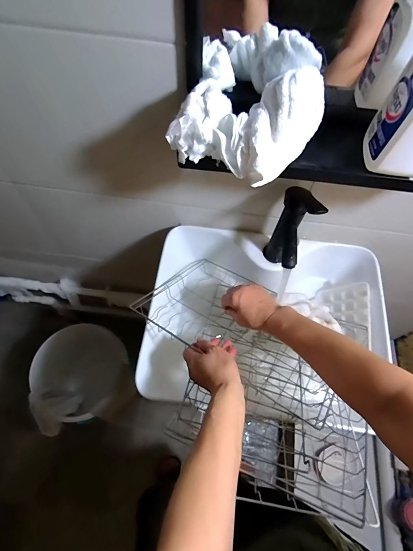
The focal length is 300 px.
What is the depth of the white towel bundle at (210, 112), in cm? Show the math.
Edges: (296, 30), (237, 178)
True size ≈ 20.1 cm
Size in pixels = √((296 - 237)² + (178 - 30)²) = 159 px
Depth = focal length · true size / size in pixels = 300 · 20.1 / 159 = 37.9 cm
